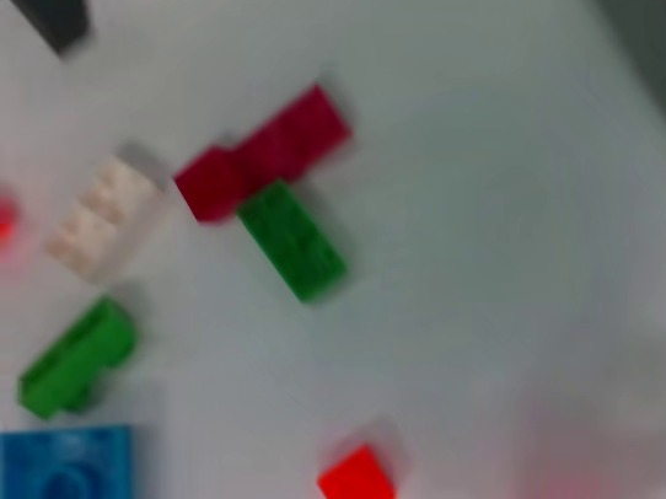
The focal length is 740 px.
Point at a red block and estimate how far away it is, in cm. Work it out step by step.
Location: (211, 184)
Opposite edges: (197, 159), (230, 215)
Size in pixels = √((230 − 197)² + (215 − 159)²) = 65 px
Physical size ≈ 1.8 cm
Distance from the camera = focal length × physical size / size in pixels = 740 × 1.8 / 65 = 20.5 cm
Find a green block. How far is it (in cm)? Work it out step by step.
Location: (274, 216)
Opposite edges: (257, 194), (326, 287)
Size in pixels = √((326 − 257)² + (287 − 194)²) = 116 px
Physical size ≈ 3.3 cm
Distance from the camera = focal length × physical size / size in pixels = 740 × 3.3 / 116 = 21.1 cm
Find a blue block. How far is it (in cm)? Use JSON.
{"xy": [66, 462], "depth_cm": 19.4}
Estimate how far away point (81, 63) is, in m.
0.224
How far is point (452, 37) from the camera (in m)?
0.228
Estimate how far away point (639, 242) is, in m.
0.219
